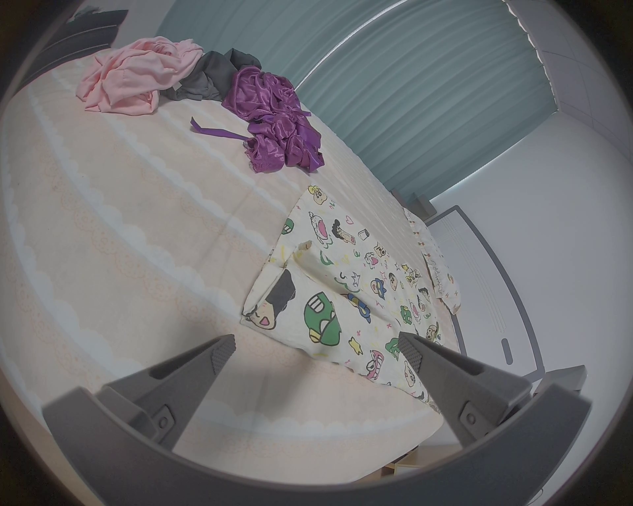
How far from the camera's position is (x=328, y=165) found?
482 millimetres

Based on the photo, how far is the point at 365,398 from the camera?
6.31 inches

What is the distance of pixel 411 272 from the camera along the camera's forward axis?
0.48 meters

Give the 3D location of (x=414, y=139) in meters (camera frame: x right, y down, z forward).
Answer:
(0.860, -0.991, 1.183)

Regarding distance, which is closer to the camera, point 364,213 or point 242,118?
point 242,118

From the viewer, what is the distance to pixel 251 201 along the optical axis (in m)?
0.20

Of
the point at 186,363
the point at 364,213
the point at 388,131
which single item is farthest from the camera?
the point at 388,131

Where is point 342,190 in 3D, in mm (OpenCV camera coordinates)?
(74, -171, 447)

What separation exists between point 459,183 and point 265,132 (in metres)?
2.02

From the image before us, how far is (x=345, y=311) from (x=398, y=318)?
0.671 feet

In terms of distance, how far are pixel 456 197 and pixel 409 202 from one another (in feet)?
1.67

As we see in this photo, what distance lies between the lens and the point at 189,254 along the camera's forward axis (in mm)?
120

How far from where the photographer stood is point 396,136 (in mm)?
1195

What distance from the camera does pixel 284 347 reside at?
136 millimetres

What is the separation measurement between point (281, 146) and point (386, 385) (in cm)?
43.2

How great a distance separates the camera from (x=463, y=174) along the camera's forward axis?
51.66 inches

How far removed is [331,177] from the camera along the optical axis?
44.1cm

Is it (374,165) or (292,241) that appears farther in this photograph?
(374,165)

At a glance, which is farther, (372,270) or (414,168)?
(414,168)

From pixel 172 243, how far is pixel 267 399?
14.3 cm

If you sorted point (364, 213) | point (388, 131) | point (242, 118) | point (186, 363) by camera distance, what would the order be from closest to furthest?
point (186, 363)
point (242, 118)
point (364, 213)
point (388, 131)

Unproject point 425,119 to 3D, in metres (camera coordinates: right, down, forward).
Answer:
(0.915, -1.115, 1.030)

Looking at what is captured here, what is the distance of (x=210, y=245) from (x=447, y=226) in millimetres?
1720
